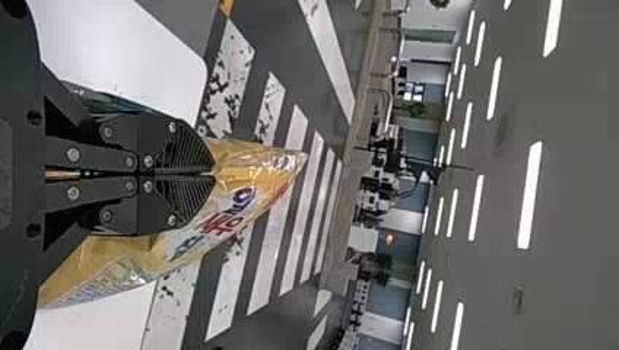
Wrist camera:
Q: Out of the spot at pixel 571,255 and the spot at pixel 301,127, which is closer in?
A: the spot at pixel 571,255
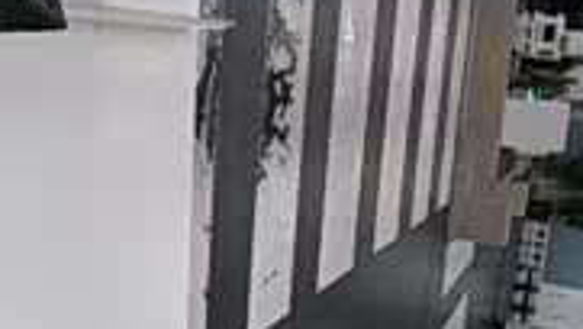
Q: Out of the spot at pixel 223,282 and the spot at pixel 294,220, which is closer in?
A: the spot at pixel 223,282
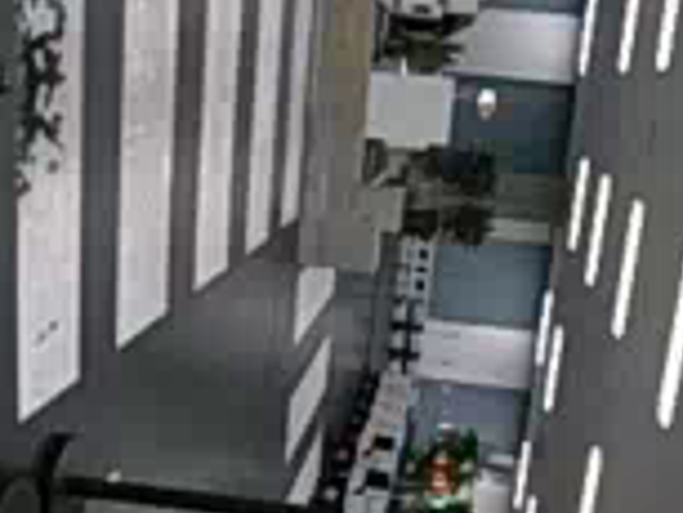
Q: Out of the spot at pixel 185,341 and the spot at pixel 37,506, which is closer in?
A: the spot at pixel 37,506
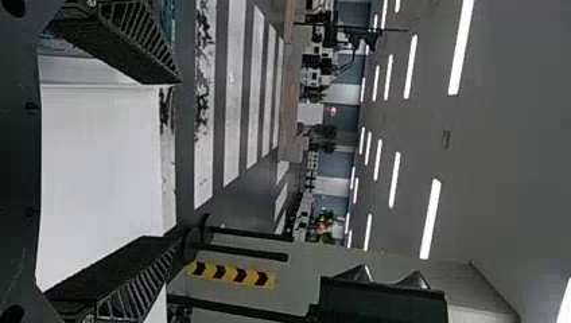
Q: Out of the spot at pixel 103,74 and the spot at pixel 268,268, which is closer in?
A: the spot at pixel 103,74
